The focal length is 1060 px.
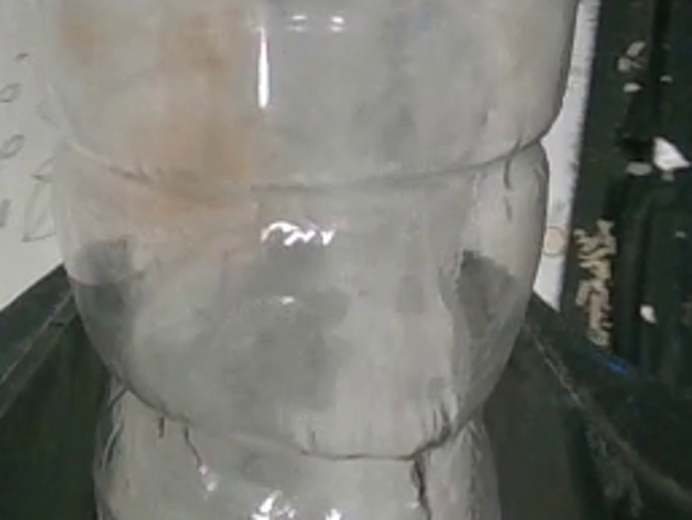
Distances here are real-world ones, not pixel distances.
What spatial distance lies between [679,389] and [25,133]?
7.61 inches

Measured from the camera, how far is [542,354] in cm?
10.8

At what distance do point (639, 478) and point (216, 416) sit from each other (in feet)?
0.138

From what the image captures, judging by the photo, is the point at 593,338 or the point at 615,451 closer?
the point at 615,451

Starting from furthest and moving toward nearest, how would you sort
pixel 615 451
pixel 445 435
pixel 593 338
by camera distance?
pixel 593 338
pixel 445 435
pixel 615 451

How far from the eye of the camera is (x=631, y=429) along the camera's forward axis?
0.088m

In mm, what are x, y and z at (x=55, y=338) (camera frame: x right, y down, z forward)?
(-31, 8, 112)

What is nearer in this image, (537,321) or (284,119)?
(284,119)

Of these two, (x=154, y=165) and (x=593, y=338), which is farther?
(x=593, y=338)

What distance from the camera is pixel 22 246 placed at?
27.8 centimetres

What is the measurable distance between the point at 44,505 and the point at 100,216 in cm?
3.1

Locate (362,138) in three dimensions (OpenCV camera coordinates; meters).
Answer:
(0.001, -0.011, 0.093)

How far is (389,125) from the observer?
9.3cm

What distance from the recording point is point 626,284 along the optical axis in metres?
0.308

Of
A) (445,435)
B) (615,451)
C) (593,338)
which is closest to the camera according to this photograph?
(615,451)

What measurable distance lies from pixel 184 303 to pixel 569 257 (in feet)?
0.719

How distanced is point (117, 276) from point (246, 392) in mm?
17

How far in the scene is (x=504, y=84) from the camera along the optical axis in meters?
0.096

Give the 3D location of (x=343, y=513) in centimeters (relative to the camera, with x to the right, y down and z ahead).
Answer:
(0.0, 2.4, 10.4)

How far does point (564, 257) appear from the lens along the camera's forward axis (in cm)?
30.1

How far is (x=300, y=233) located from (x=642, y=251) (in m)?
0.232

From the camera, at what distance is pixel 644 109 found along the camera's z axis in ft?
1.044

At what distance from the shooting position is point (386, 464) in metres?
0.103
